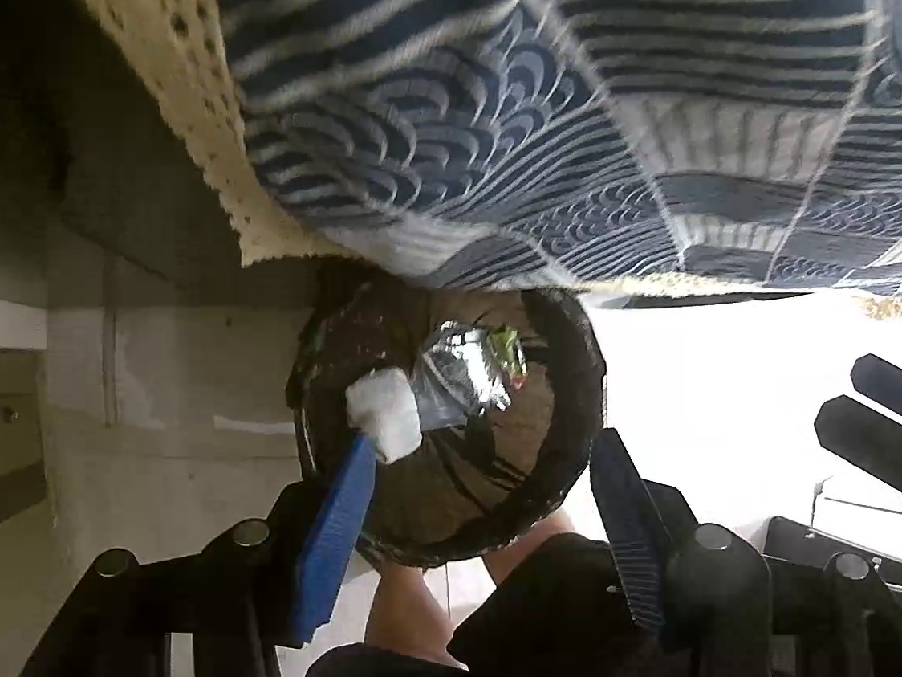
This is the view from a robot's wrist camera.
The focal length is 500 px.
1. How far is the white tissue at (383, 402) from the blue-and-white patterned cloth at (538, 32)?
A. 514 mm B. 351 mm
B
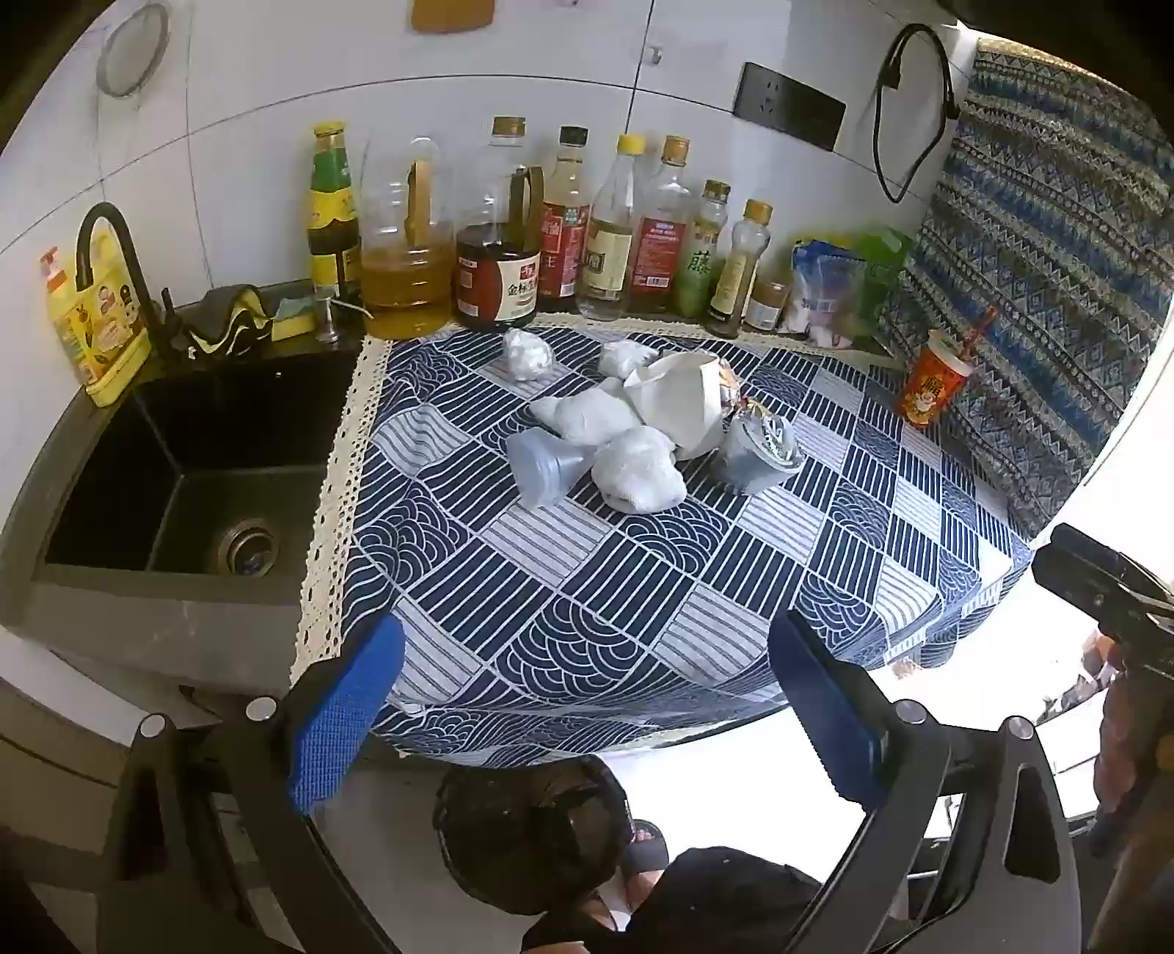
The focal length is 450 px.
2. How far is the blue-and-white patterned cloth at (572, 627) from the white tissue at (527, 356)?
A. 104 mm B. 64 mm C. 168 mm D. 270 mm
D
